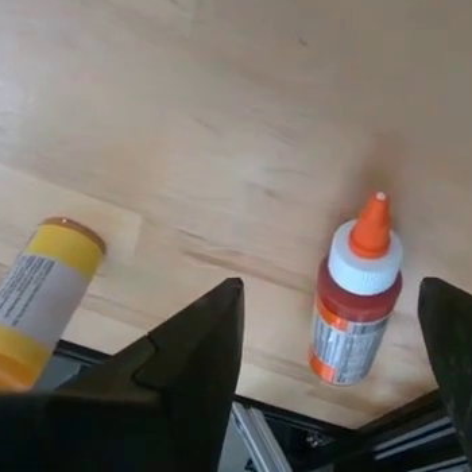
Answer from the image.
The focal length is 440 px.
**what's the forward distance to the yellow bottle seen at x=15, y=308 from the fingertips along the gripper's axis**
about 6.3 centimetres

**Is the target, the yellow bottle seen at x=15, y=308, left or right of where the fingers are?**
left

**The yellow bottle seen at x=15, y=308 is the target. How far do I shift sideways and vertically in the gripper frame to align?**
12.9 centimetres to the left, 4.0 centimetres down

